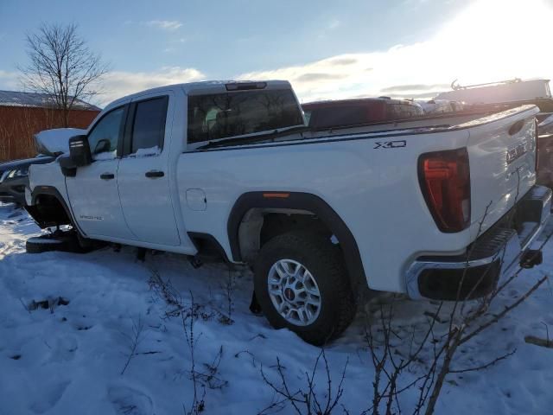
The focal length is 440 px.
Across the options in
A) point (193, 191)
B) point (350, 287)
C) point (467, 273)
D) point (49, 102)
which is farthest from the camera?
point (49, 102)

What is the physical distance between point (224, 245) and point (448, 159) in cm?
187

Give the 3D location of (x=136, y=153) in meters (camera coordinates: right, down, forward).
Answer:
(-1.32, -0.51, 4.15)

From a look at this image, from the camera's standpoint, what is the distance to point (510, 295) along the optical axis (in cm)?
368

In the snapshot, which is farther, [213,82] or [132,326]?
[213,82]

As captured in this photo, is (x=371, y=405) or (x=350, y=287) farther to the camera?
(x=350, y=287)

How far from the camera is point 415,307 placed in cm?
365

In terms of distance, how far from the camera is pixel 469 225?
2.42 m

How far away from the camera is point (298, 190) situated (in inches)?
113

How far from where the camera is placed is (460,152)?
2326 millimetres

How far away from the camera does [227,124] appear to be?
4152 mm

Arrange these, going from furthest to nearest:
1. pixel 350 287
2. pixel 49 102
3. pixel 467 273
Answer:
pixel 49 102, pixel 350 287, pixel 467 273

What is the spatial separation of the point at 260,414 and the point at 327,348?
2.88 feet

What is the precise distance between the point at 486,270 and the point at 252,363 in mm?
1496

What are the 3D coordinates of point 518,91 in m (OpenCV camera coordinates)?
(7.79, -3.74, 14.09)

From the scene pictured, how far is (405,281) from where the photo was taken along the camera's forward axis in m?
2.54

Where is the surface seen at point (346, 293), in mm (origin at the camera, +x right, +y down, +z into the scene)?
(465, 575, 2932)

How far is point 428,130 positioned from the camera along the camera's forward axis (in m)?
2.40

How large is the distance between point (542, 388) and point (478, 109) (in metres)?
2.80

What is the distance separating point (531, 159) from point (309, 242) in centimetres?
205

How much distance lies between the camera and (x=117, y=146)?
174 inches

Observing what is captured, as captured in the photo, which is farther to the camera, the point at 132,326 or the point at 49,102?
the point at 49,102

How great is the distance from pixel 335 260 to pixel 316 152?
74cm
